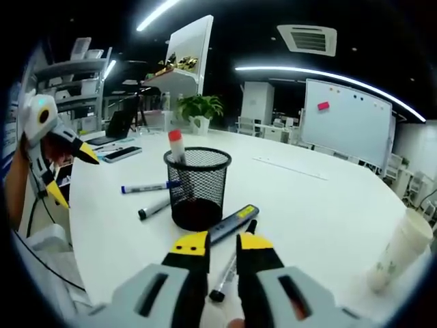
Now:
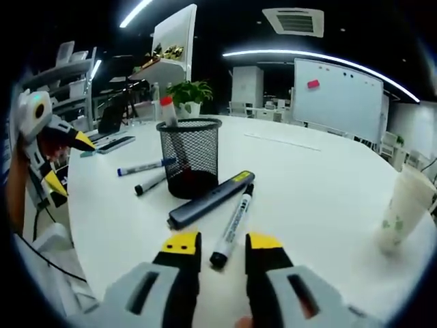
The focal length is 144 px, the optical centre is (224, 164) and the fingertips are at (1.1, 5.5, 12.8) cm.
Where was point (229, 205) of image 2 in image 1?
[231, 242]
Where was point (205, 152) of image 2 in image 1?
[211, 187]
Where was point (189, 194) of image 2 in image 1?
[192, 226]
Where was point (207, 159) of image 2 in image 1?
[214, 193]
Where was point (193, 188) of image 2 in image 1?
[197, 220]
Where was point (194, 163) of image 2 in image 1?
[200, 194]
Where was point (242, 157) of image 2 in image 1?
[248, 183]
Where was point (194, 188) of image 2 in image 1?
[197, 221]
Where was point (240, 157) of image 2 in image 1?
[246, 183]
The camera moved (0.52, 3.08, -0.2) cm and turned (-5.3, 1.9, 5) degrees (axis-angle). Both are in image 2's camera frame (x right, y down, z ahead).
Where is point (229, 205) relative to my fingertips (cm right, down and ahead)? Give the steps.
In image 1: (231, 242)
Lens distortion: too large to triangulate
Depth by eye: about 18.1 cm
Right of the camera: about 0.5 cm
Down from the camera: about 5.3 cm
Offset = (right, down, depth) - fingertips = (0.5, 5.3, 18.1) - (1.1, 5.5, 12.8) = (-0.6, -0.2, 5.3) cm
Would closing now pinch that exact spot? no
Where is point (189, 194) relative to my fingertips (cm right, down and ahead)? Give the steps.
In image 1: (192, 226)
Lens distortion: too large to triangulate
Depth by eye: about 18.7 cm
Right of the camera: about -4.8 cm
Down from the camera: about 4.1 cm
Offset = (right, down, depth) - fingertips = (-4.8, 4.1, 18.7) - (1.1, 5.5, 12.8) = (-5.9, -1.4, 5.9) cm
Would closing now pinch that exact spot? no
